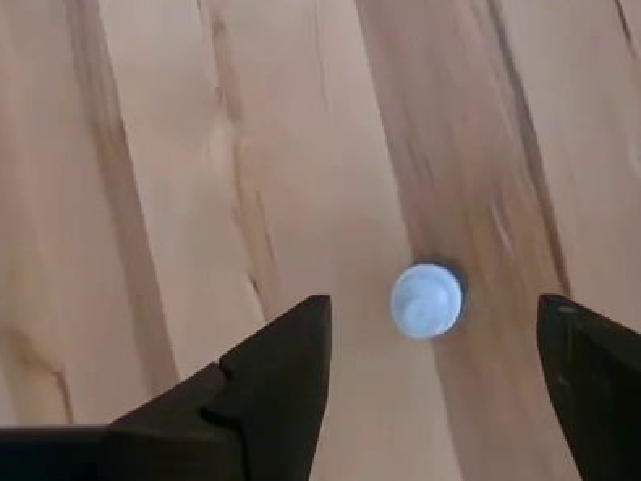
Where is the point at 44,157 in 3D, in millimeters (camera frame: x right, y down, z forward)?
(-94, -29, 193)

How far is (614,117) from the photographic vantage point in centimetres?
13.7

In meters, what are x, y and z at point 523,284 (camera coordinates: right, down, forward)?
(0.059, 0.013, 0.147)

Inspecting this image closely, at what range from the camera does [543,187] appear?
0.14 metres

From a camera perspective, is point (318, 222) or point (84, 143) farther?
point (84, 143)

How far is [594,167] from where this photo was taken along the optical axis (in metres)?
0.14

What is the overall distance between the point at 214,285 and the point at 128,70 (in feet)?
0.25

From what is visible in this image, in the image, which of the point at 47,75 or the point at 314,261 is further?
the point at 47,75

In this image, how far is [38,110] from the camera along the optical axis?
7.61 inches

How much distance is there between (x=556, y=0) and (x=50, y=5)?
0.17m

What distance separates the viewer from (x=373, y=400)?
0.16 metres

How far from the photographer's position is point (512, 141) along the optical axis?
14.6 cm

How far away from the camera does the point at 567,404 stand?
87mm

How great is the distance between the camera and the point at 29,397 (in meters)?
0.20

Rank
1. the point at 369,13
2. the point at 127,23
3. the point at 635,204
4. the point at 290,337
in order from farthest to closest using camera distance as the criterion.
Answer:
the point at 127,23 > the point at 369,13 > the point at 635,204 > the point at 290,337

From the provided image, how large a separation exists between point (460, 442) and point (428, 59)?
0.12 meters

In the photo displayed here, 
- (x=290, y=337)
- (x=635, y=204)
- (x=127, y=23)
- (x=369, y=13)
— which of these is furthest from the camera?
(x=127, y=23)

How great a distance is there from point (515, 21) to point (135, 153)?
0.13 metres

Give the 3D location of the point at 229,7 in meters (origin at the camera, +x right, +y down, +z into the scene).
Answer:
(-0.029, -0.075, 0.170)

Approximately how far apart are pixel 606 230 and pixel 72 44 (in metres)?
0.18

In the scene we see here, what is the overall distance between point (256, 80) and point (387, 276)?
2.93 inches

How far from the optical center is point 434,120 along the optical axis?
152 mm

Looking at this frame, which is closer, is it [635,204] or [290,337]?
[290,337]
